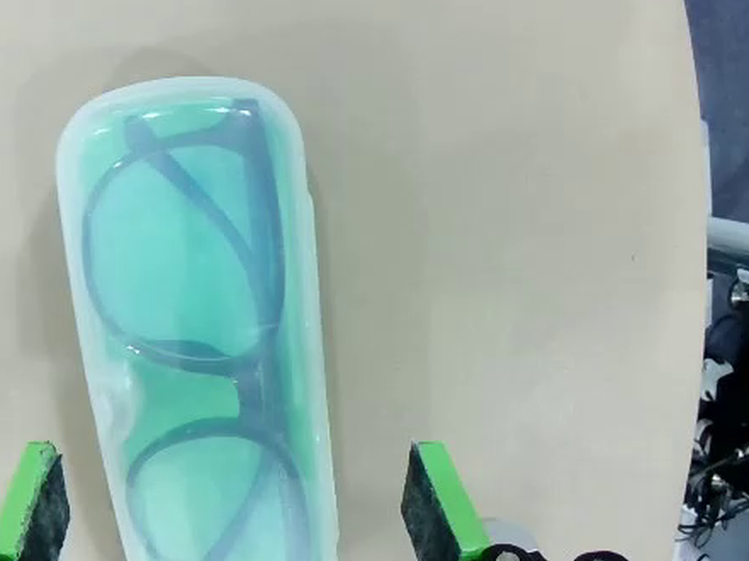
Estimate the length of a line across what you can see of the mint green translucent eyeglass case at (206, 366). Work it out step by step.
True size ≈ 6.6 cm
Opposite edges: (89, 383), (321, 351)
Size in the image = sqrt((321 - 89)^2 + (383 - 351)^2) = 234 px
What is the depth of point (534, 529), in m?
0.205
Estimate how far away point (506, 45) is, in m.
0.173
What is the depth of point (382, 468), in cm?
19.1
